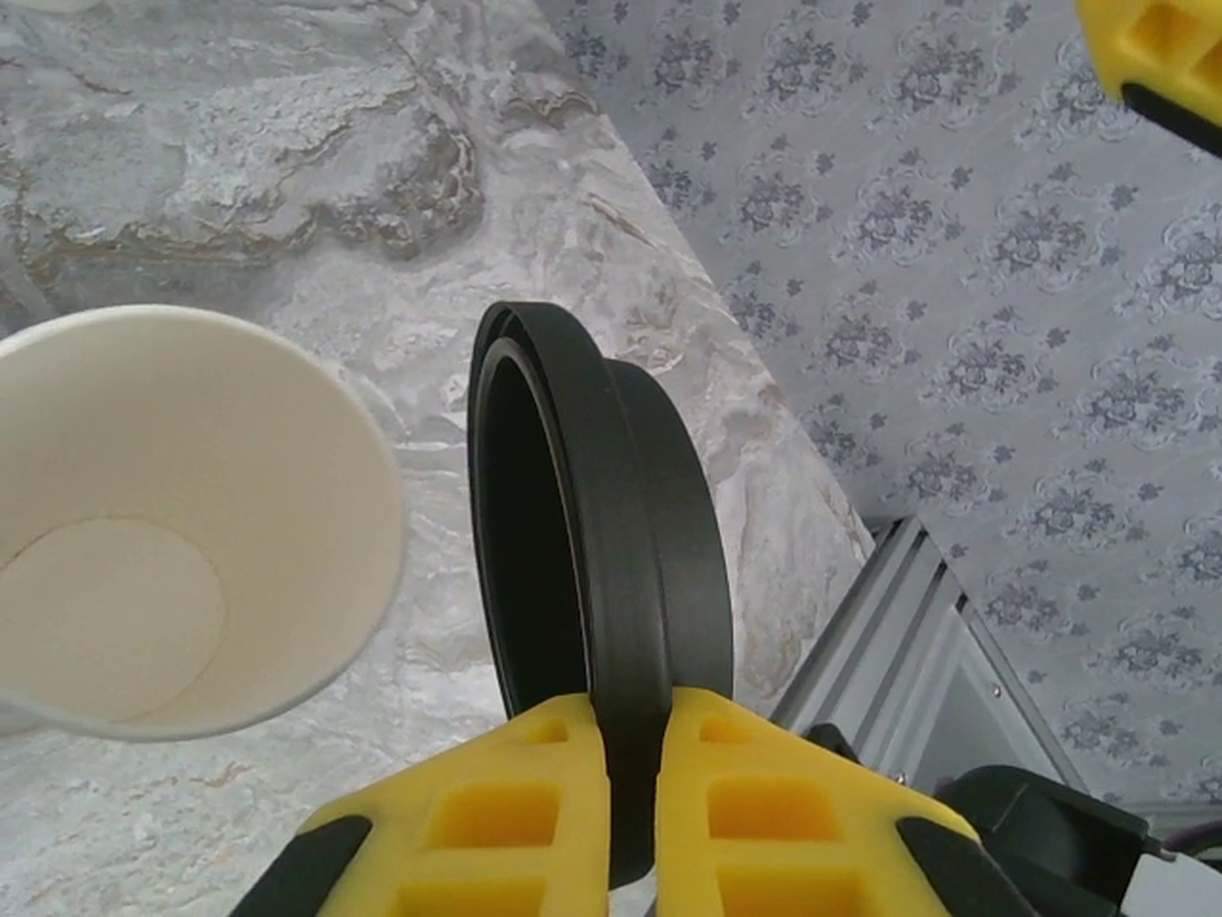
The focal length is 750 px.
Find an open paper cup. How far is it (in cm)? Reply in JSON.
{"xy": [172, 526], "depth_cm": 23.6}
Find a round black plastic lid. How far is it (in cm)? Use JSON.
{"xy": [608, 507], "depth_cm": 8.2}
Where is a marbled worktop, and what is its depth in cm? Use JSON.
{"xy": [287, 115], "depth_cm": 32.9}
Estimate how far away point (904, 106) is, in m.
0.46
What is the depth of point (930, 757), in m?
0.47
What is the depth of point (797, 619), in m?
0.43
